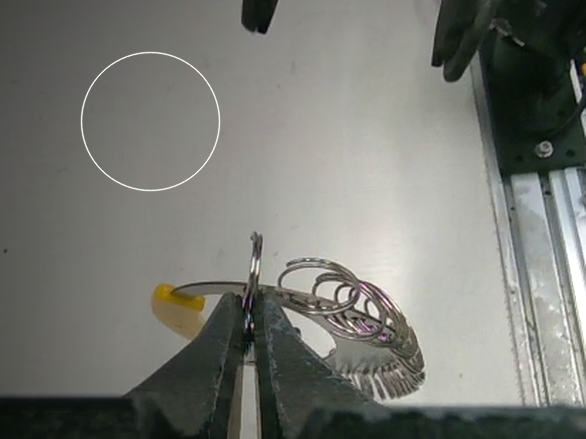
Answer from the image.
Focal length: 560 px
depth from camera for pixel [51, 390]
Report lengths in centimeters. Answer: 47.5 cm
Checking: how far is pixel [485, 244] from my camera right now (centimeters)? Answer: 46.5 cm
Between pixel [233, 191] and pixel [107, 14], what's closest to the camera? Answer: pixel [233, 191]
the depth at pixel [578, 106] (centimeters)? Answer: 47.0 cm
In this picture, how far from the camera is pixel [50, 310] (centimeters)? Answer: 50.6 cm
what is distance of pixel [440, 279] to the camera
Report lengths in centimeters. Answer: 45.9 cm
